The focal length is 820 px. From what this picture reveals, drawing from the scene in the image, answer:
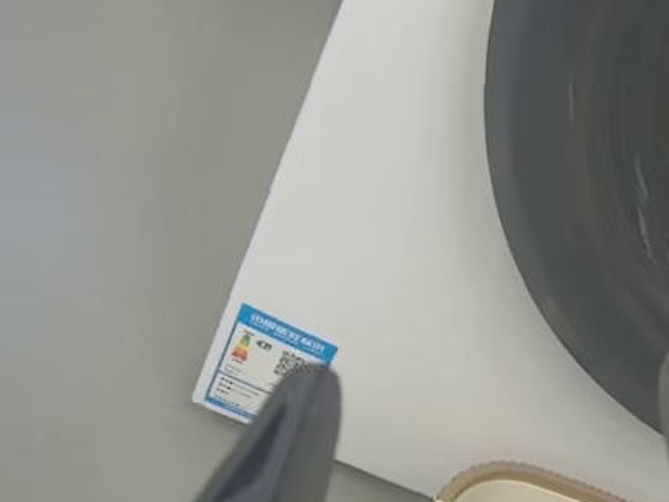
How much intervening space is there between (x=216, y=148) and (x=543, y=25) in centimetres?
51.1

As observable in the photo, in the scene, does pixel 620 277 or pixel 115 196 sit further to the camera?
pixel 115 196

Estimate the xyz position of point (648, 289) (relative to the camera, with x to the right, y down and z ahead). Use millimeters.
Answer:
(159, 20, 401)

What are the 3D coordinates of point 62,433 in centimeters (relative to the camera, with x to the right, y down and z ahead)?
(-16.8, 11.6, 57.4)

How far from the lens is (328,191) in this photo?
0.453 meters

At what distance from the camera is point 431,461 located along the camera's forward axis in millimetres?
572

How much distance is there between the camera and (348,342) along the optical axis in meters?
0.518

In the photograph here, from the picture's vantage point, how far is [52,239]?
675 mm

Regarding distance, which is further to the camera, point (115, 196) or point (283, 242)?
point (115, 196)

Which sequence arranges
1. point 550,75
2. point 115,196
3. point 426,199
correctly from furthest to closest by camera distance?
point 115,196 > point 426,199 > point 550,75

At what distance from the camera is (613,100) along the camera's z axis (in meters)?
0.350

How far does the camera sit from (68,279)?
2.153 feet

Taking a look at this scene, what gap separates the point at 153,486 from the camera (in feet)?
1.864

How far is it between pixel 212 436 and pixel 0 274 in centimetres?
18.8

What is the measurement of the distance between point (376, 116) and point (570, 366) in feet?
0.636

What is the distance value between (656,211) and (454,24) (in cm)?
13.3

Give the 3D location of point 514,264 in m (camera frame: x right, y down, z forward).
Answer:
(0.098, 0.008, 0.445)

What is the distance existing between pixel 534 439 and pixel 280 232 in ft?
0.701

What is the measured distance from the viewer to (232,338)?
1.784 feet

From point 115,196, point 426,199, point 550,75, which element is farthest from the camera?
point 115,196

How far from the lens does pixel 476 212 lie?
1.412 feet

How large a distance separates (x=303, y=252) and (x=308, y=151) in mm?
69
